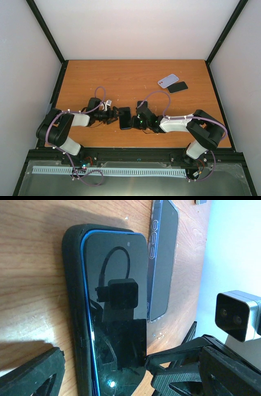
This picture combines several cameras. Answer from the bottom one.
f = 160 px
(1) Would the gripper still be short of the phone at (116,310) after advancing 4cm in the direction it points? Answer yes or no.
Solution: no
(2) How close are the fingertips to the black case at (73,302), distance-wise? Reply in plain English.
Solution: The separation between the fingertips and the black case at (73,302) measures 4.7cm.
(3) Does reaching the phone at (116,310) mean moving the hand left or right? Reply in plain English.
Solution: Measured against the claw, the phone at (116,310) lies left.
